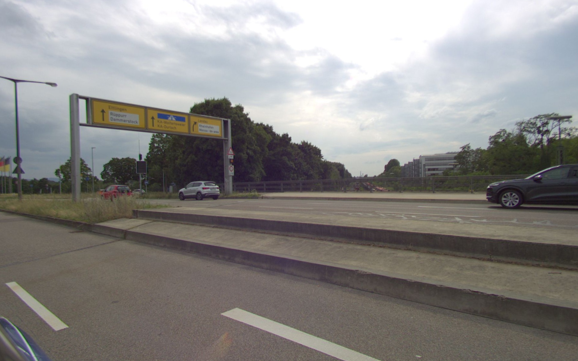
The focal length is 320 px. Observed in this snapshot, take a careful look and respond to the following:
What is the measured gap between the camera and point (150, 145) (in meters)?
60.7

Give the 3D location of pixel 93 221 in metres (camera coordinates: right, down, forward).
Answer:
(-7.28, 1.48, 11.74)

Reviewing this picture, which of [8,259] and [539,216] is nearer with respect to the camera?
[8,259]

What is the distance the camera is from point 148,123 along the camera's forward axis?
23.4m

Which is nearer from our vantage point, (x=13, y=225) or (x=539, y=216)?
(x=539, y=216)

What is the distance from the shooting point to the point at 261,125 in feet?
191

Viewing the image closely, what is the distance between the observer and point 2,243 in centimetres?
1002

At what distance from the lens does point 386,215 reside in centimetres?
1114

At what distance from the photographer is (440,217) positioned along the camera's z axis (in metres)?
10.1

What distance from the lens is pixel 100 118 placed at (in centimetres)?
2079

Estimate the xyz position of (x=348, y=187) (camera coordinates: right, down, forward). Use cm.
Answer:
(471, 56, 2551)

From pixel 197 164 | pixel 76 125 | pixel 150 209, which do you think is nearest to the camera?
pixel 150 209

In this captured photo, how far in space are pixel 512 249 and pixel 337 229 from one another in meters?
2.87

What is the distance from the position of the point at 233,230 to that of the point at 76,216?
8.90 metres

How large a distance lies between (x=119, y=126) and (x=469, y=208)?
2137cm

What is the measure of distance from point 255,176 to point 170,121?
20067 mm

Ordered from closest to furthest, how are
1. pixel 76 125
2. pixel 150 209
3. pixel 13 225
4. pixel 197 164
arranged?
pixel 150 209 → pixel 13 225 → pixel 76 125 → pixel 197 164

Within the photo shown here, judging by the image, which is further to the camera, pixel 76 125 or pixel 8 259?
pixel 76 125

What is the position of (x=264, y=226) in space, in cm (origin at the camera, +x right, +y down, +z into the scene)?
(-61, 110, 781)

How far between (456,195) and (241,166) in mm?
27438

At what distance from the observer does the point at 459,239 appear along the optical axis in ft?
16.7

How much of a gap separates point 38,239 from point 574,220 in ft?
53.9

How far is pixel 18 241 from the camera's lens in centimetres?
1039
